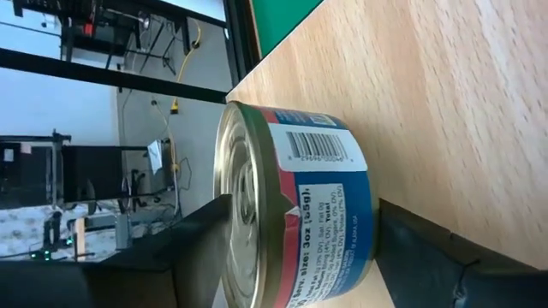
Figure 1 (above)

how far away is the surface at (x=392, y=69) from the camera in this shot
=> ~0.111 metres
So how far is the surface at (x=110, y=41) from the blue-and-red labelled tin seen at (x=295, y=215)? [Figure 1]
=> ~3.928 metres
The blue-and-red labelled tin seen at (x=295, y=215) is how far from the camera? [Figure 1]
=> ~0.084 metres
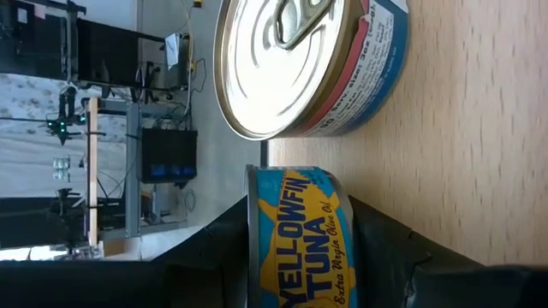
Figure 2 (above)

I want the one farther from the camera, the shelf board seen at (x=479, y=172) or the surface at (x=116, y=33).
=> The surface at (x=116, y=33)
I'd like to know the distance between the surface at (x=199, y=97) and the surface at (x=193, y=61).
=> ~0.367 metres
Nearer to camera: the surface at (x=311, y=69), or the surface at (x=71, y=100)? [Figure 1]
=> The surface at (x=311, y=69)
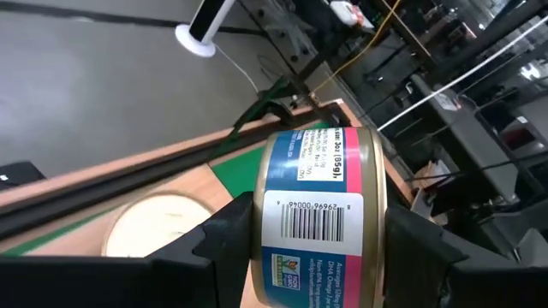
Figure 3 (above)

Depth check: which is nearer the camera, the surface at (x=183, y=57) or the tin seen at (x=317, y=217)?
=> The tin seen at (x=317, y=217)
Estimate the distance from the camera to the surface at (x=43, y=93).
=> ~1.083 metres
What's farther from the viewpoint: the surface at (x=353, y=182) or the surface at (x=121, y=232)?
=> The surface at (x=121, y=232)
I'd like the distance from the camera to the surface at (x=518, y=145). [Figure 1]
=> ~0.081 metres
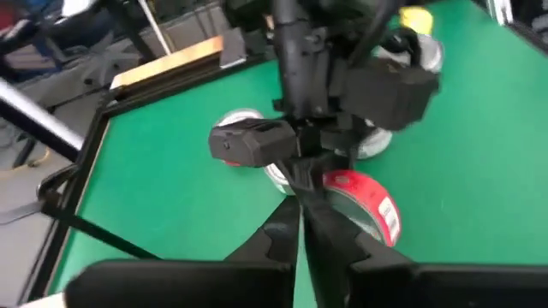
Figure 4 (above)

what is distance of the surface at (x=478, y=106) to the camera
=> ~0.333 metres
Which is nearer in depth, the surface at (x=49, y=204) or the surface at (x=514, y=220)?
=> The surface at (x=49, y=204)
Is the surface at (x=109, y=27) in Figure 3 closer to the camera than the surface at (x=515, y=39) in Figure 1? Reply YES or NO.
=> NO
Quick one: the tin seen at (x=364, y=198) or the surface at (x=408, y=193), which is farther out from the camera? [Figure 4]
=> The surface at (x=408, y=193)
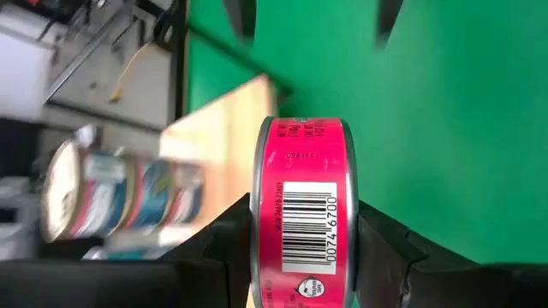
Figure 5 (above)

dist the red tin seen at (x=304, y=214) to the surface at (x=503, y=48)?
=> ~0.221 metres
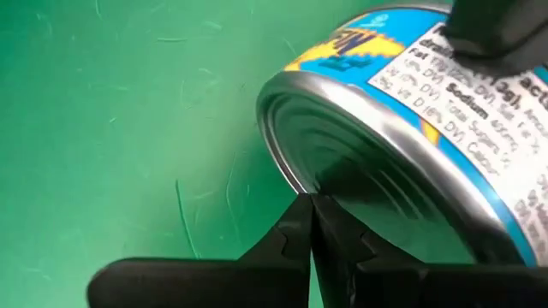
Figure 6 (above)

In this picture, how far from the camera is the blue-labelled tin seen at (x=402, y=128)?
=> ~0.060 metres
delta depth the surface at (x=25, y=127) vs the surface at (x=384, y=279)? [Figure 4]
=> ~1.389 metres
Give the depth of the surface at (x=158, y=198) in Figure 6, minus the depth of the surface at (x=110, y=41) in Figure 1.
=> -3.091 metres
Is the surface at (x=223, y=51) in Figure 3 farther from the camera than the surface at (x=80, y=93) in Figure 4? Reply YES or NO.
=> NO
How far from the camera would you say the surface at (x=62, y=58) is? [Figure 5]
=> ~3.407 metres
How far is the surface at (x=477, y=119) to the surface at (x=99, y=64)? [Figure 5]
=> ~3.501 metres
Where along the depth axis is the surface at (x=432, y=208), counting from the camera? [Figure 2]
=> ~0.093 metres
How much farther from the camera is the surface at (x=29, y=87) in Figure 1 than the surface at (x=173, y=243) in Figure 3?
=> 3.131 metres
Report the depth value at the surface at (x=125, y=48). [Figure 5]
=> ~2.576 metres
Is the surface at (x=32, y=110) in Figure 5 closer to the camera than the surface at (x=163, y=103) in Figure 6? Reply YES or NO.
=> NO
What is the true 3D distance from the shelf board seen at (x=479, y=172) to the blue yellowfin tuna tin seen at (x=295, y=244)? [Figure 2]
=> ~0.059 metres
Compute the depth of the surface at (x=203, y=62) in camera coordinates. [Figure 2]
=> ~2.350 metres
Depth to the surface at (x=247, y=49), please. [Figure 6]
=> ~0.123 metres
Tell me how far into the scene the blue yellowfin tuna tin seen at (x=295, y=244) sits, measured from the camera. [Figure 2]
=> ~0.075 metres
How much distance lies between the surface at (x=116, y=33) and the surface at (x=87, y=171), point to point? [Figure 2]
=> ~1.273 metres
